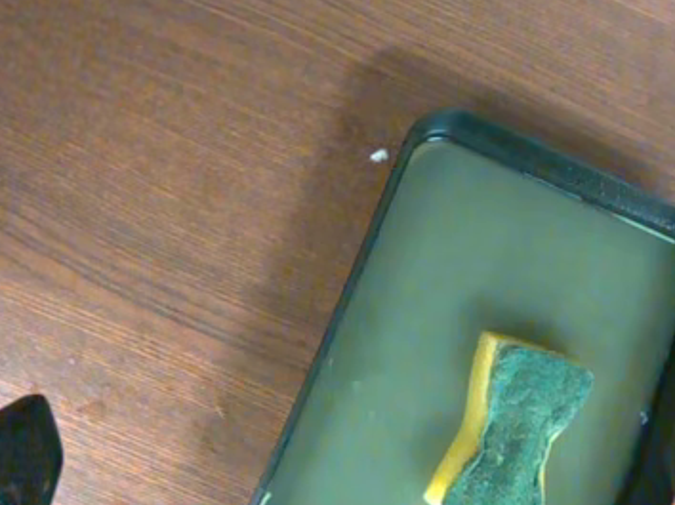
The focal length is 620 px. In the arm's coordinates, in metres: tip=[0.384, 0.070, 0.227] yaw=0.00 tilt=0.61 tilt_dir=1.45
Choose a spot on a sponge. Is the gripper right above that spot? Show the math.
Sponge: pixel (529, 387)
Going straight down, the gripper lands at: (329, 337)
Gap right in the picture ≈ 0.054 m
Gap up in the picture ≈ -0.005 m
Picture right, in the arm's axes = (cos(yaw), sin(yaw)) = (cos(0.00), sin(0.00)) = (1.000, 0.000)
Picture up, in the arm's axes = (-sin(yaw), cos(yaw)) = (0.000, 1.000)
Move = gap right * picture right + gap up * picture up = 0.054 * (1.000, 0.000) + (-0.005) * (0.000, 1.000) = (0.054, -0.005) m
Goal = tip + move = (0.384, 0.070) + (0.054, -0.005) = (0.438, 0.065) m
Distance to move = sqrt(0.054^2 + (-0.005)^2) = 0.054 m
Lined up (within 0.02 m)? 0.054 >= 0.02, so no
